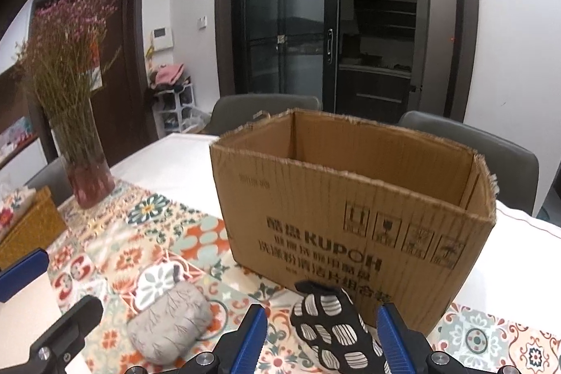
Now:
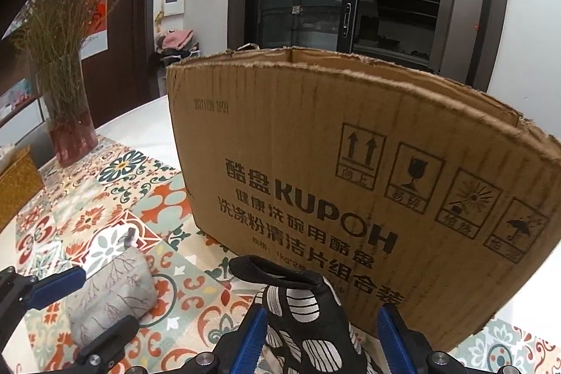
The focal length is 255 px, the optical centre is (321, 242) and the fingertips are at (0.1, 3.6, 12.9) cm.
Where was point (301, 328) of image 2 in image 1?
[330, 319]
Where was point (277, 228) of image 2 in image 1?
[305, 260]
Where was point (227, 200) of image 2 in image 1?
[266, 243]
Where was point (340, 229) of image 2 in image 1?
[348, 259]
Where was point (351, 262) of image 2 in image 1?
[356, 278]
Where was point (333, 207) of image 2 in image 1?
[343, 246]
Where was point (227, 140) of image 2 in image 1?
[269, 205]
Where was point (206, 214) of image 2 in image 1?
[246, 252]
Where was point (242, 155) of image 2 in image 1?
[280, 215]
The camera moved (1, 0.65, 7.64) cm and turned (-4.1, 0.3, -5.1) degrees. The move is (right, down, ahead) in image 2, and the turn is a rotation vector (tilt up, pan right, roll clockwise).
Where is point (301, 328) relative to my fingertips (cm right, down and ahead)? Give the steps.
Match in image 1: (330, 319)
Lens distortion: small
With the camera's turn undone = (330, 319) rotated by (4.1, -0.3, 5.1) degrees = (323, 300)
Disparity in y = 300 - 328 = -28 px
Pixels from centre = 300 - 242 = 58 px
Depth = (focal length * move down - pixels from centre * move ahead) / disparity = (255 * 0.65 - 58 * 7.64) / (-28) = (165.75 - 443.12) / (-28) = -277.37 / (-28) = 9.9 cm
Right of the camera ~ -0.8 cm
Down from the camera ~ 3.5 cm
From the fingertips = (right, down, depth) - fingertips = (-0.8, 3.5, 9.9) - (0.1, 3.6, 12.9) = (-0.9, -0.1, -3.0) cm
Between the fingers? maybe
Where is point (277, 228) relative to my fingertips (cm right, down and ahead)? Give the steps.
Match in image 1: (305, 260)
Lens distortion: small
With the camera's turn undone = (305, 260) rotated by (4.1, -0.3, 5.1) degrees = (303, 240)
Disparity in x = 303 - 277 = 26 px
Pixels from centre = 303 - 321 = -18 px
Depth = (focal length * move right - pixels from centre * move ahead) / disparity = (255 * 1 - (-18) * 7.64) / 26 = (255 - (-137.52)) / 26 = 392.52 / 26 = 15.1 cm
Right of the camera = (x - centre x) * depth / focal length = (277 - 321) * 15.1 / 255 = -2.6 cm
Down from the camera = (y - centre y) * depth / focal length = (228 - 242) * 15.1 / 255 = -0.8 cm
From the fingertips = (right, down, depth) - fingertips = (-2.6, -0.8, 15.1) - (0.1, 3.6, 12.9) = (-2.7, -4.4, 2.2) cm
Between the fingers? no
